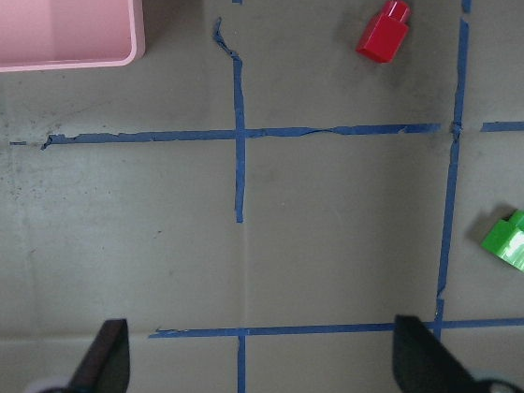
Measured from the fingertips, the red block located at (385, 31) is thirty-six centimetres away.
